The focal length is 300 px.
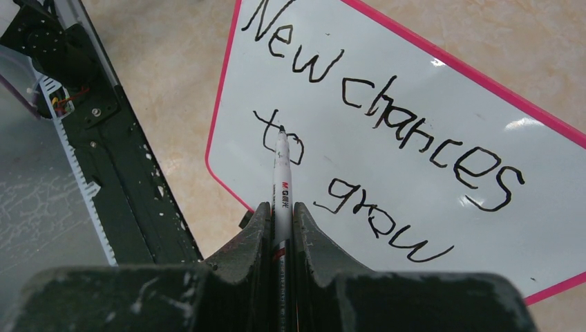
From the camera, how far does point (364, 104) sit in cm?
24.4

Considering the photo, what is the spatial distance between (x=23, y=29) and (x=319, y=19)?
1.306ft

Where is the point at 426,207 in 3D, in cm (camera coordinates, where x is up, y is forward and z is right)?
(-3.3, 25.0, 11.2)

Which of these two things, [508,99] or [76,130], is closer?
[508,99]

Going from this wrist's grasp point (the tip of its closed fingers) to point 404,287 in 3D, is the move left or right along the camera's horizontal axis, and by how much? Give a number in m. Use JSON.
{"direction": "right", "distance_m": 0.016}

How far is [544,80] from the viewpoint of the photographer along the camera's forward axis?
0.40m

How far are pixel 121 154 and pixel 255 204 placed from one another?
0.827 feet

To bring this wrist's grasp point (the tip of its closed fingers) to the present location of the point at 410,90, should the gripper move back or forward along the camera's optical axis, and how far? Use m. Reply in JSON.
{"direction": "forward", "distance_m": 0.070}

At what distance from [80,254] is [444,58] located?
0.54m

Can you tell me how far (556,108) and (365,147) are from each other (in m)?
0.32

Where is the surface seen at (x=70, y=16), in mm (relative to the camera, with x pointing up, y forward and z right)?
(280, 545, -412)

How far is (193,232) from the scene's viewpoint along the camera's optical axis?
0.44 meters

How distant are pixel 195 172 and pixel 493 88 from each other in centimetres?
38.8

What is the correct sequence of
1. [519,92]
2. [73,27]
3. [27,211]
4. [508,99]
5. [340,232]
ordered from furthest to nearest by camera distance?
[73,27] → [27,211] → [519,92] → [340,232] → [508,99]

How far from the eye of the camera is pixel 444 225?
0.25m

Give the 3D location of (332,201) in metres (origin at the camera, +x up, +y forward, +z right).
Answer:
(-0.034, 0.310, 0.040)

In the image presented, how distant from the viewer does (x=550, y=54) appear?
15.92 inches

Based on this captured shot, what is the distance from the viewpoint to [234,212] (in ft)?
1.42

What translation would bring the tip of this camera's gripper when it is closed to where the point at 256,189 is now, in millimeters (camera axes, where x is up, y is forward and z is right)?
(-5, 225, -42)

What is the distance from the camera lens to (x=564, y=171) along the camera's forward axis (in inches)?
7.31

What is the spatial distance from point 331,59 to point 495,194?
16.1cm

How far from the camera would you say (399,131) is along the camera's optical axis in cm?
23.7

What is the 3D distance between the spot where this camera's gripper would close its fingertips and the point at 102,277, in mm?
118

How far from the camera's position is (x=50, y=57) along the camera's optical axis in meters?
0.42

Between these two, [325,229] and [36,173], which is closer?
[325,229]

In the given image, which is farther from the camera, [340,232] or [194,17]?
[194,17]

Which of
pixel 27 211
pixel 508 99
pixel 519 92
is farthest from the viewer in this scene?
pixel 27 211
